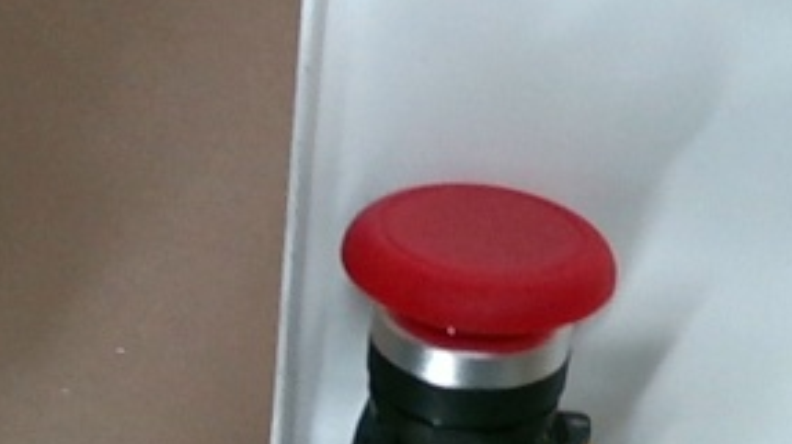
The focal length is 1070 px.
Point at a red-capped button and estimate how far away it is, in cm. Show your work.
Position in the image: (473, 263)
Endpoints: (346, 266), (614, 266)
Size in pixels = 614 − 346 = 268 px
True size ≈ 5.4 cm
Depth = focal length × true size / size in pixels = 1070 × 5.4 / 268 = 21.6 cm
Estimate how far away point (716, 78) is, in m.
0.235
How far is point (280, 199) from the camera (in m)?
0.329
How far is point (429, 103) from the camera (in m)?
0.236
